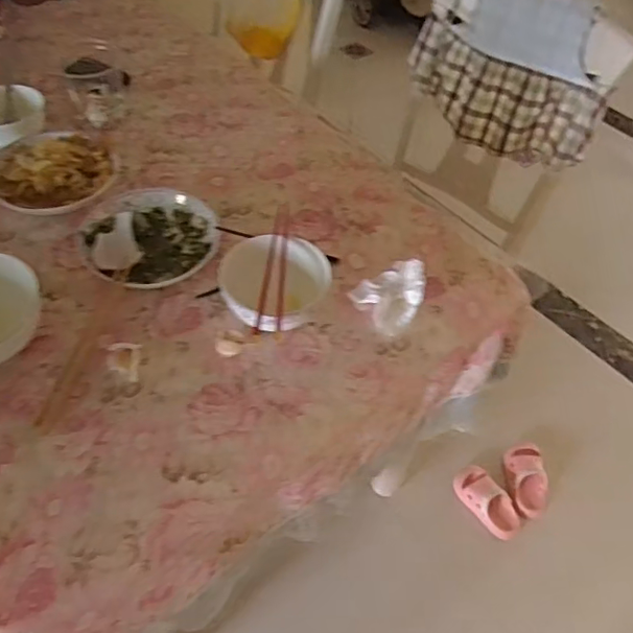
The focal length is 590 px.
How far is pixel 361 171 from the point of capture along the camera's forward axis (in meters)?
0.982

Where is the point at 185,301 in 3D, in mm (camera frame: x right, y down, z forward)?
(-176, -20, 794)

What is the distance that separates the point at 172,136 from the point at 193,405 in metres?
0.552

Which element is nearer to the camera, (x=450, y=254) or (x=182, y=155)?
(x=450, y=254)

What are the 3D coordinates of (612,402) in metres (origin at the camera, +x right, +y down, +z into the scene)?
(0.869, 0.253, 1.741)

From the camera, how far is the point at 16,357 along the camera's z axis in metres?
0.717

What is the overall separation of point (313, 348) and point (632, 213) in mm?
2191

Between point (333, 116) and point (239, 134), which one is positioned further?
point (333, 116)

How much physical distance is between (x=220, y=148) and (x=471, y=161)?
24.79 inches

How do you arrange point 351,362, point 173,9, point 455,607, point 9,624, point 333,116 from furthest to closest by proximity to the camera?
point 333,116
point 173,9
point 455,607
point 351,362
point 9,624

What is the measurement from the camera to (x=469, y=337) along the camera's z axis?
2.717 feet

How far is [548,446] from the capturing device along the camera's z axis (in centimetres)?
157.9

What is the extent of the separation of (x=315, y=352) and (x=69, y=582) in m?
0.364

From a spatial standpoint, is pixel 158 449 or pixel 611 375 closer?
pixel 158 449

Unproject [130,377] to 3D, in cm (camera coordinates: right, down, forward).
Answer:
(-22.4, 7.3, 71.3)

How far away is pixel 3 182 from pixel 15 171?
0.093 ft

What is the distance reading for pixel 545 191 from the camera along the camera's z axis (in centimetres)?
127.8

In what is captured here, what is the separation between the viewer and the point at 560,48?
3.708 ft

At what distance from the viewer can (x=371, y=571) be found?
4.495 ft

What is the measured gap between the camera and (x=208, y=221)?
33.91 inches

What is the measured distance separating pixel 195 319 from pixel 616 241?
222.9 cm

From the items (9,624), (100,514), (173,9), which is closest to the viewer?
(9,624)

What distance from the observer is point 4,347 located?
0.713 metres
